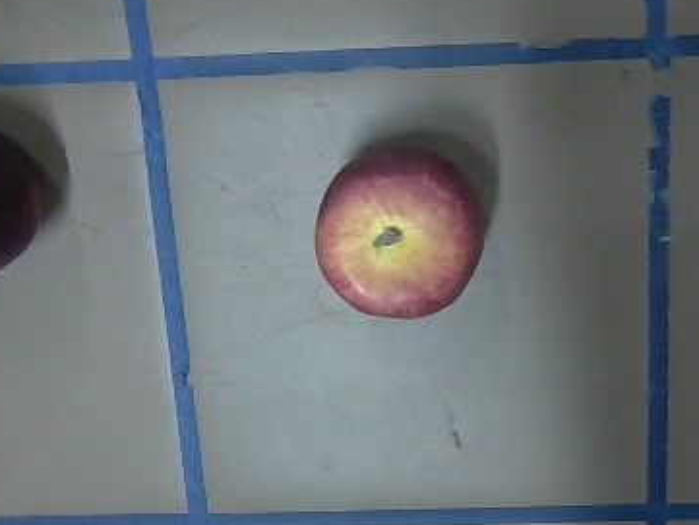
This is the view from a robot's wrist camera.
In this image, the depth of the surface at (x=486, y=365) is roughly 45.2 cm.
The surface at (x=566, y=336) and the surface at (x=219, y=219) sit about 18.1 cm from each other.
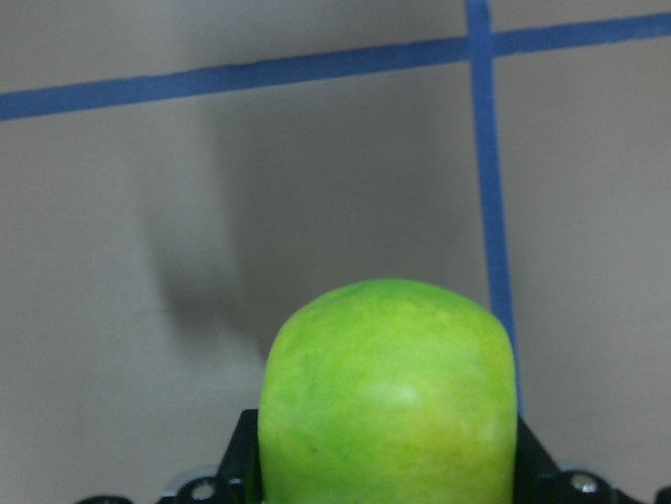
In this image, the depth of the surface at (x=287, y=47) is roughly 19.4 cm.
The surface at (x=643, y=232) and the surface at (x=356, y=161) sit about 13.7 cm from each other.
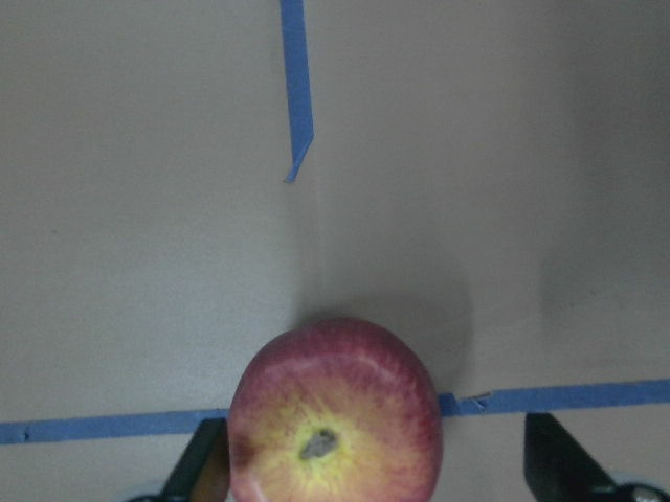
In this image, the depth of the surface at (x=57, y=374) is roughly 21.7 cm.
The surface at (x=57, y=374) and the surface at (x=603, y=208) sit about 24.5 cm from each other.
